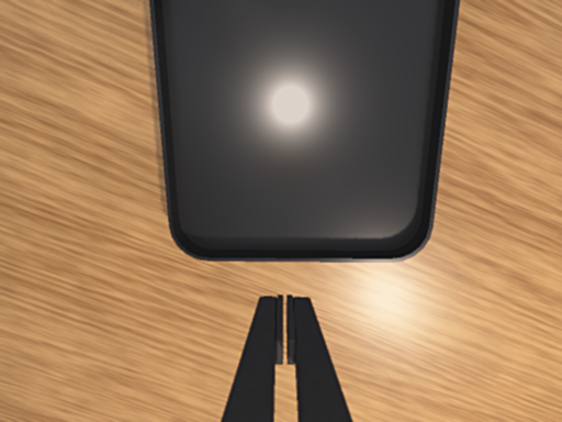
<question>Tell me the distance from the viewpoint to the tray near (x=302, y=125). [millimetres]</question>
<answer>269 mm</answer>
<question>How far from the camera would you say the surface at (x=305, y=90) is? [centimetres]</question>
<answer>26.2 cm</answer>
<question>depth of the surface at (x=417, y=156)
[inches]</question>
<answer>10.8 in</answer>
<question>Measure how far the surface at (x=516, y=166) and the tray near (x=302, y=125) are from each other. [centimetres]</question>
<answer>16.5 cm</answer>
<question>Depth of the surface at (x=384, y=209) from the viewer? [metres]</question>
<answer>0.285 m</answer>
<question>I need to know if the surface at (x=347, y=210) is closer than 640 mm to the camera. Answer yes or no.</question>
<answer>yes</answer>
